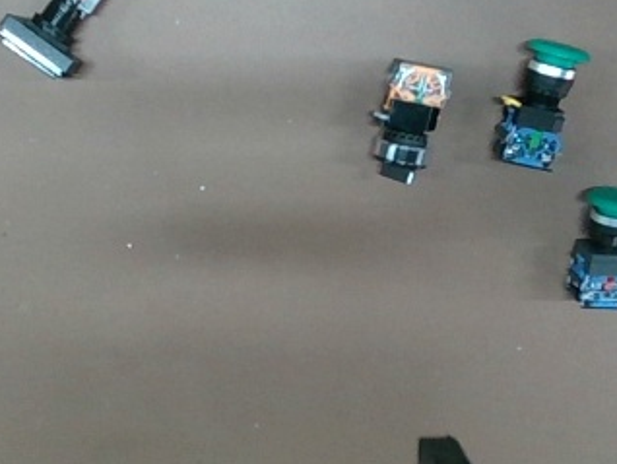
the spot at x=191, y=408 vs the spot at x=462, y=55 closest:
The spot at x=462, y=55.
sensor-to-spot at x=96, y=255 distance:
52.5 centimeters.
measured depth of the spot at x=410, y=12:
48.1 centimeters.
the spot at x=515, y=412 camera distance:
58.2 centimeters.
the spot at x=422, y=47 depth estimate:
48.9 centimeters.
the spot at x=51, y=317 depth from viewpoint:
54.0 centimeters.
